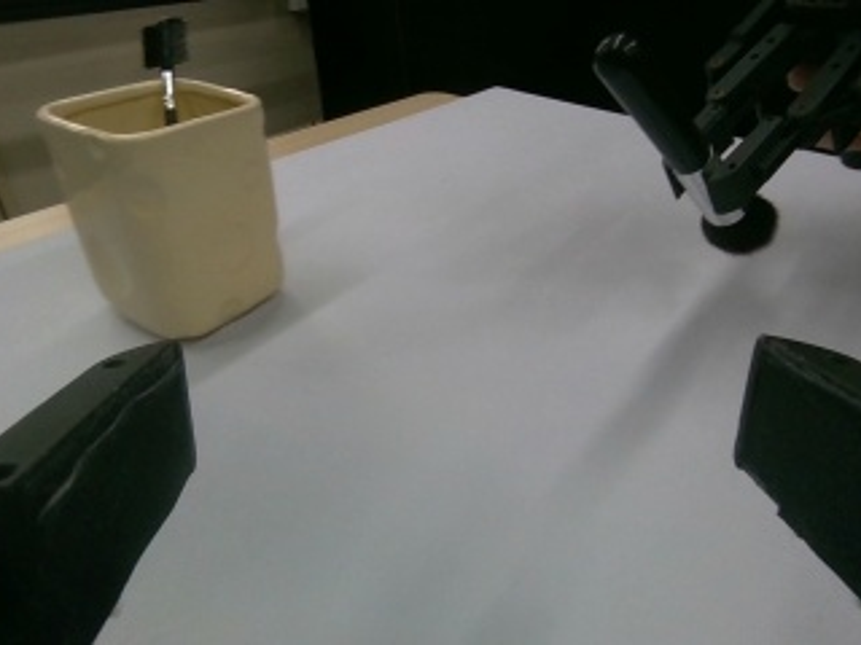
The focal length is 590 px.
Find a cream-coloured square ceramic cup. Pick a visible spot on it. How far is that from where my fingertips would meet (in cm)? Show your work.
Where the fingertips would meet: pixel (457, 361), depth: about 11.4 cm
Cream-coloured square ceramic cup: pixel (165, 184), depth: about 24.7 cm
Ahead = object depth - fingertip depth = 24.7 - 11.4 = 13.3 cm
Right of the fingertips: about -11.2 cm
Down from the fingertips: about -6.6 cm
Straight-line distance = sqrt(ahead^2 + right^2 + down^2) = sqrt(13.3^2 + (-11.2)^2 + (-6.6)^2) = 18.6 cm
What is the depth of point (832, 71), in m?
0.241
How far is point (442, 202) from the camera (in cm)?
43.9
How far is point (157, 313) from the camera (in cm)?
28.4
